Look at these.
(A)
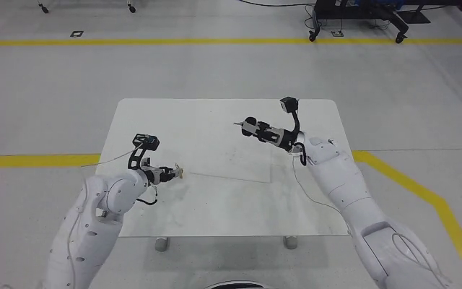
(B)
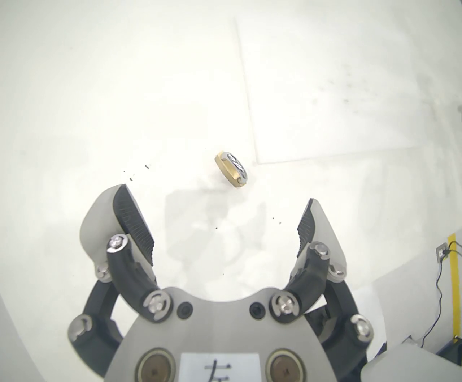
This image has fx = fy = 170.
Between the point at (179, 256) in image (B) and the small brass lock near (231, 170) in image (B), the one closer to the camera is the small brass lock near (231, 170) in image (B).
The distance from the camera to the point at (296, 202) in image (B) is 24 centimeters.
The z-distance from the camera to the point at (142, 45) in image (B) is 20 centimeters.
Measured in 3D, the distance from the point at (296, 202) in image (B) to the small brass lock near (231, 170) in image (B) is 11 centimeters.
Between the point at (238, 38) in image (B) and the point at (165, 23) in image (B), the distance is 9 centimeters.
